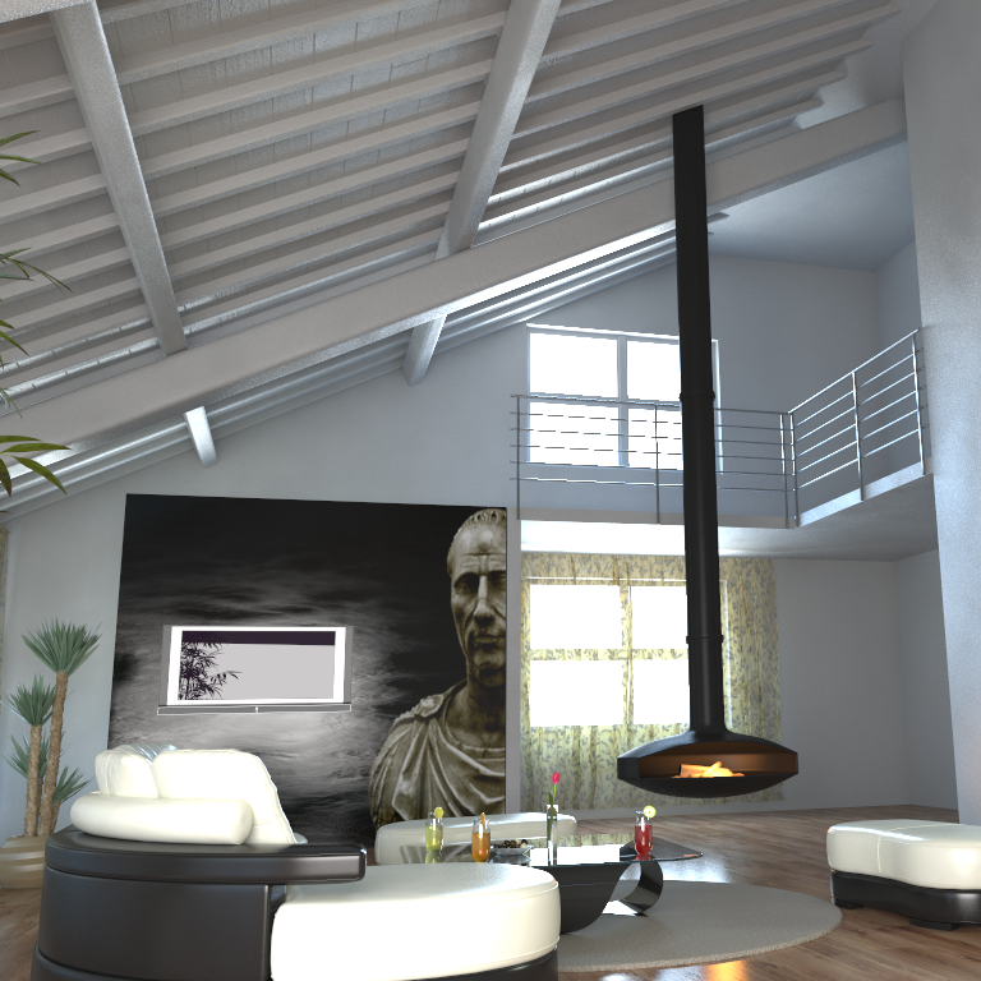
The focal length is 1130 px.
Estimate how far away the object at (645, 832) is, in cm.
474.4
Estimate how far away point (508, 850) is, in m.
4.796
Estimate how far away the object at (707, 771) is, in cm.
721.1
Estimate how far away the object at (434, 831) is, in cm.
497.8
